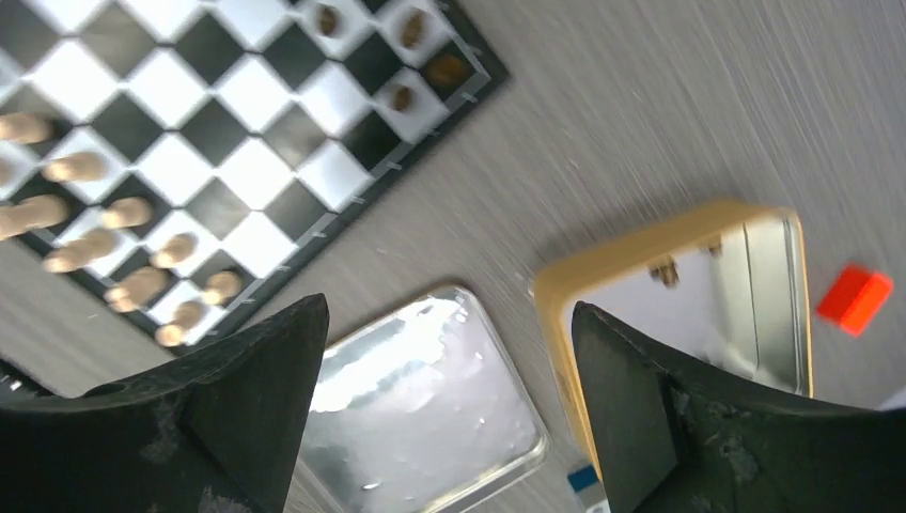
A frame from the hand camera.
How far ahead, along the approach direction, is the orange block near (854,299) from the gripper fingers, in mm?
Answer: 141 mm
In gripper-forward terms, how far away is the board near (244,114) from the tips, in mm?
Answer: 151 mm
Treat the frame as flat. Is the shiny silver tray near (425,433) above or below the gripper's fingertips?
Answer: Below
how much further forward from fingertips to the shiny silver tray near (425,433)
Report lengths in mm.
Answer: 44 mm
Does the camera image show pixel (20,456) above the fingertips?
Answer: No
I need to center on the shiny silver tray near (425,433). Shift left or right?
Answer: Left
